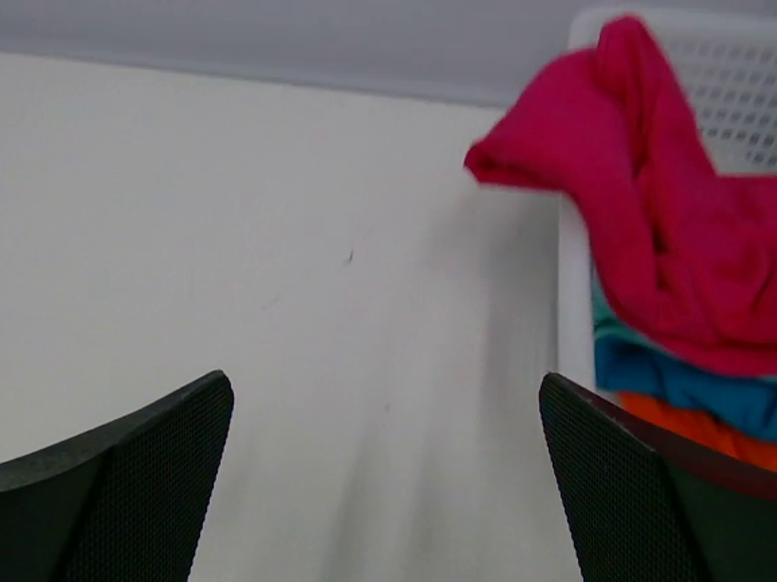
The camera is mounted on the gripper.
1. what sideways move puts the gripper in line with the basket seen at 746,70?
Right 25.1 centimetres.
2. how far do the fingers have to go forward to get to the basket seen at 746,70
Approximately 29.0 centimetres.
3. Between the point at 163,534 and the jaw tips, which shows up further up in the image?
The jaw tips.
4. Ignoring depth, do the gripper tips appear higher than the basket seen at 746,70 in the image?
No.
